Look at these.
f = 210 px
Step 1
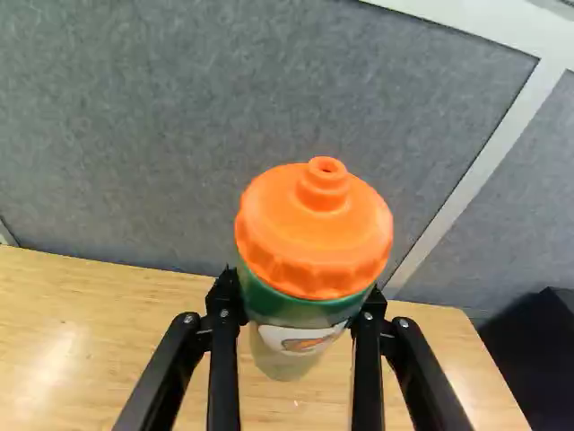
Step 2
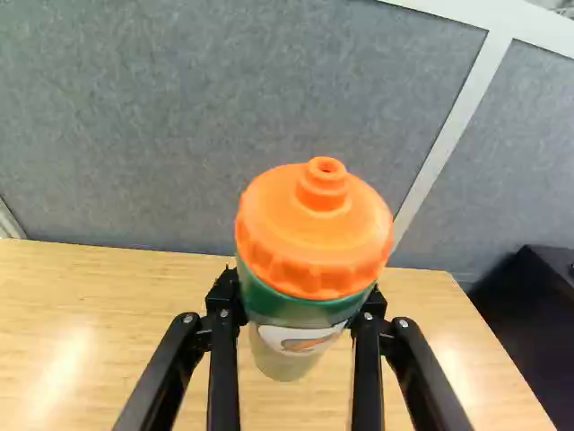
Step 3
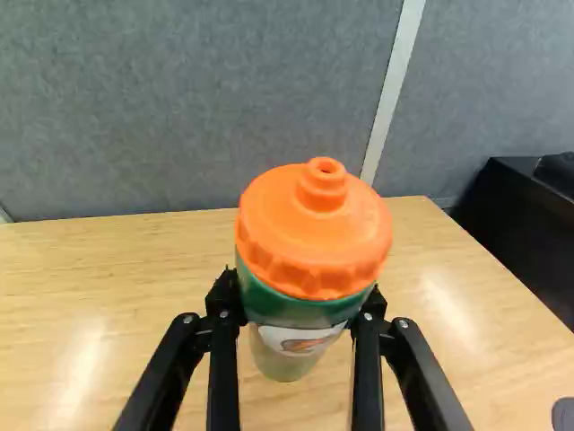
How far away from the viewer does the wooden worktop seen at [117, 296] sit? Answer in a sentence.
The distance from the camera to the wooden worktop seen at [117, 296] comes out to 33.4 cm.
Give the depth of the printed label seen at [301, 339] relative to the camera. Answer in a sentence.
The z-distance from the camera to the printed label seen at [301, 339] is 10.2 cm.
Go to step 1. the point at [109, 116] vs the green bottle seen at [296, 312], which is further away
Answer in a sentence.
Between the green bottle seen at [296, 312] and the point at [109, 116], the one that lies farther from the camera is the point at [109, 116].
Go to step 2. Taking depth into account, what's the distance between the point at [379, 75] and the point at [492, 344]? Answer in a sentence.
Measured in 3D, the distance from the point at [379, 75] to the point at [492, 344] is 53.8 cm.
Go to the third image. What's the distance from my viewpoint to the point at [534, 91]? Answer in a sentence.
Along the camera's viewing axis, the point at [534, 91] is 48.7 cm out.
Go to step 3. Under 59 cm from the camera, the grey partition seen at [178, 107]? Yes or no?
Yes
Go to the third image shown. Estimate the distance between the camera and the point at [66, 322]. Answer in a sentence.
The z-distance from the camera to the point at [66, 322] is 29.8 cm.
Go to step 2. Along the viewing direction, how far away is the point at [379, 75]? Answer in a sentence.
From where the picture was taken, the point at [379, 75] is about 31.8 cm away.
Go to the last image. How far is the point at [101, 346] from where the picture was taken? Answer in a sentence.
Along the camera's viewing axis, the point at [101, 346] is 27.8 cm out.
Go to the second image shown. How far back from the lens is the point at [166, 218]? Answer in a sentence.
As far as I can tell, the point at [166, 218] is 46.0 cm from the camera.
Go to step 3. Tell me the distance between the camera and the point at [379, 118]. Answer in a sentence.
In camera coordinates, the point at [379, 118] has a depth of 47.0 cm.
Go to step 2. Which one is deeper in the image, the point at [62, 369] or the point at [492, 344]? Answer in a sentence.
As for the point at [492, 344] and the point at [62, 369], the farther away is the point at [492, 344].
